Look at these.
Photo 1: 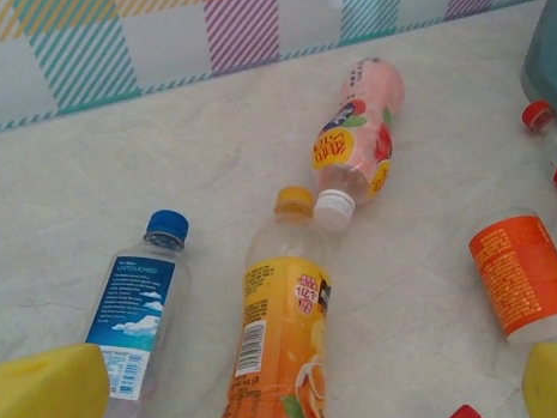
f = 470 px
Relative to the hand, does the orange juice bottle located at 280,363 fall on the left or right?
left
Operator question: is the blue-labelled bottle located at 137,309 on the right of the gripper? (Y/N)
N
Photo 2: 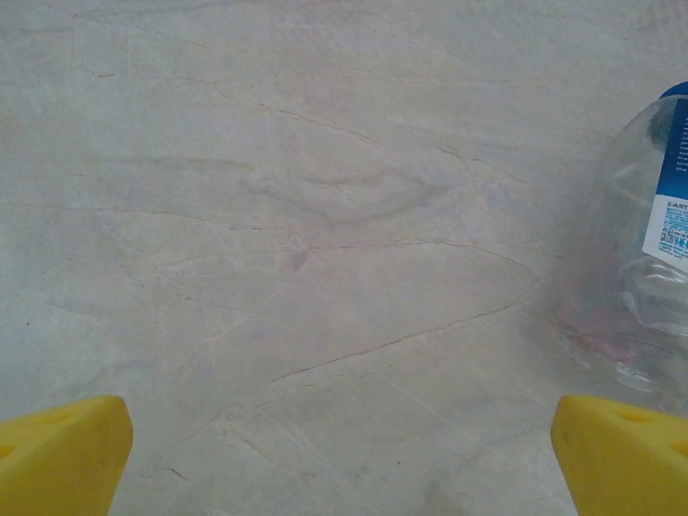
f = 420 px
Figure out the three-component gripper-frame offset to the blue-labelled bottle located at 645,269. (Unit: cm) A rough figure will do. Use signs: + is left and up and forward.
[-9, +2, +4]
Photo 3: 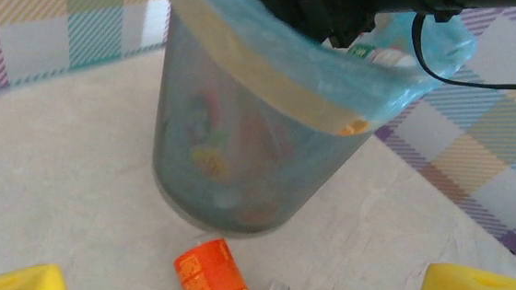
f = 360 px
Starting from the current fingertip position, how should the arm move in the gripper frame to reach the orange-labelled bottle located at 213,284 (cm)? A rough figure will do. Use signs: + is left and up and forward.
[+3, -19, +18]
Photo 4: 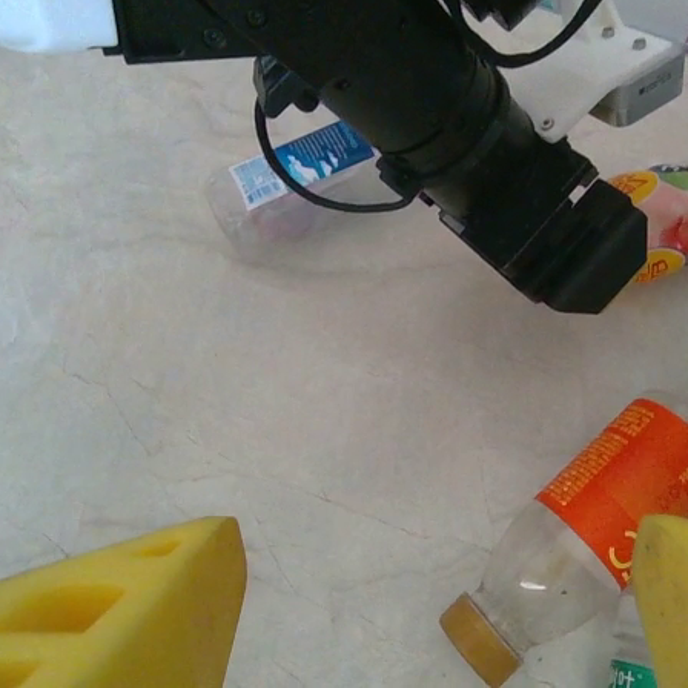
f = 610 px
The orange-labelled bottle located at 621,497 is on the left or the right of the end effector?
right
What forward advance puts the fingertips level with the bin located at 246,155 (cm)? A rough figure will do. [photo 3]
21
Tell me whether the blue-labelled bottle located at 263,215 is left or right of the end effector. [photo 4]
left
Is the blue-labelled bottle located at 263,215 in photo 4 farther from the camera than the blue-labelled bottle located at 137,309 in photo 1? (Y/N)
Y
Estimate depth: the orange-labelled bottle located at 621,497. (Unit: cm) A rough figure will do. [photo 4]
27
